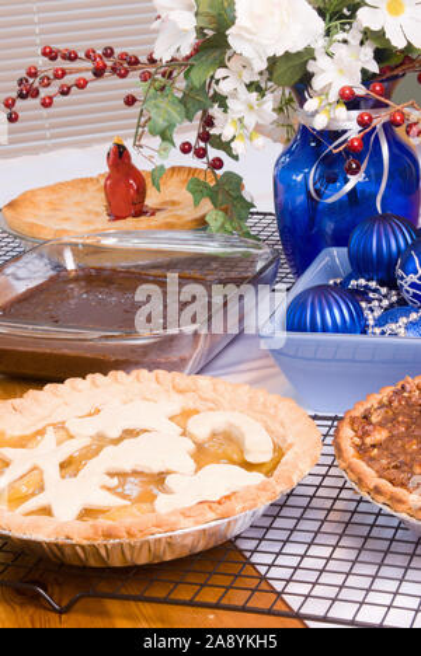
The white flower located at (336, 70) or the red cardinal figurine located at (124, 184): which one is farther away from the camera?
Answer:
The red cardinal figurine.
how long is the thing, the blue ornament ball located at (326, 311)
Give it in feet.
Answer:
~0.2 feet.
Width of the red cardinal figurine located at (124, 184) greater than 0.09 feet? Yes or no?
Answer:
Yes.
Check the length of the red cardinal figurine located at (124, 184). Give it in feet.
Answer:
~0.3 feet.
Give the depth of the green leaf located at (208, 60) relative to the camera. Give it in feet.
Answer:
~4.3 feet.
